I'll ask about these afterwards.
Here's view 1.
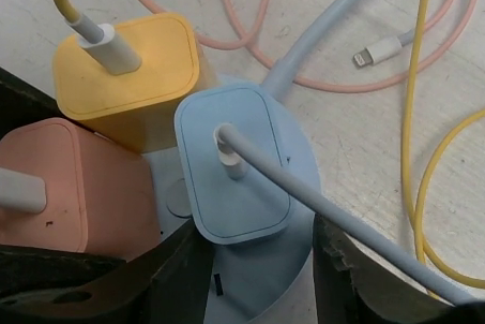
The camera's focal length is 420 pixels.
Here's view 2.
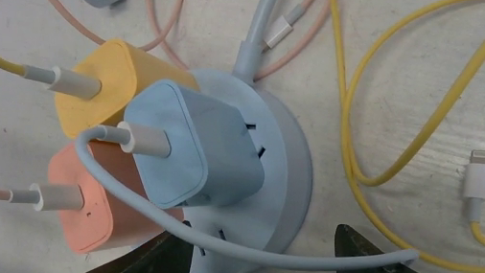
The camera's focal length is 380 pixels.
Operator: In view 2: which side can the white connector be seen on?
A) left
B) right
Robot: B) right
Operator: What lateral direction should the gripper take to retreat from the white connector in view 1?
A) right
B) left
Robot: B) left
